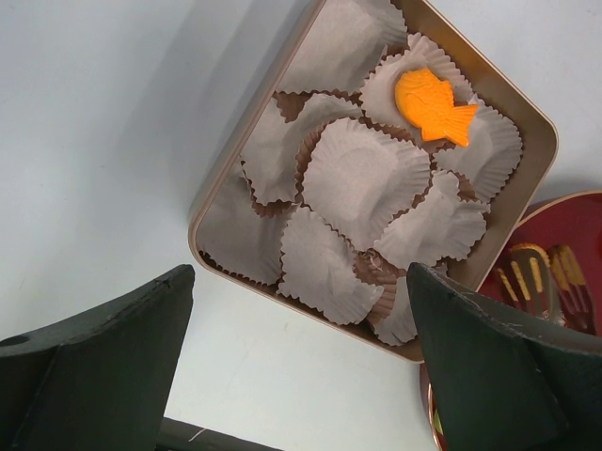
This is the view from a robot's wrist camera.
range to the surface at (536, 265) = 29 cm
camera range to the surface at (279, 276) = 23 cm
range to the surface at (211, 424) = 27 cm
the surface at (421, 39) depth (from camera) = 22 cm
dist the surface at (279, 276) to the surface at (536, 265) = 21 cm
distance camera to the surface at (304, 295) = 24 cm
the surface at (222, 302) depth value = 26 cm
